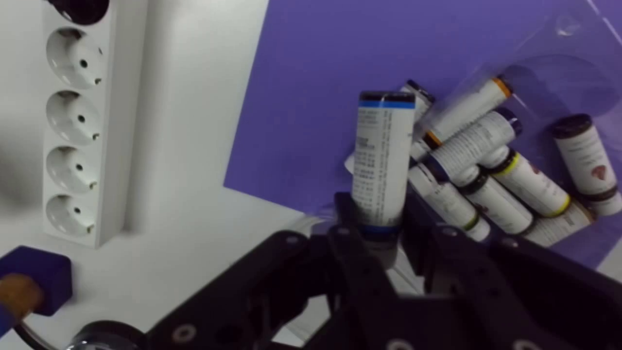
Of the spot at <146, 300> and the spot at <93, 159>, the spot at <146, 300> is lower.
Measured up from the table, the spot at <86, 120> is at 0.023 m.
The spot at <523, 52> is 0.056 m above the table.
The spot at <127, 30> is 0.025 m above the table.
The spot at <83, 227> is 0.028 m above the table.
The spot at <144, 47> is 0.000 m above the table.
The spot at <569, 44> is 0.058 m above the table.
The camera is 0.273 m above the table.
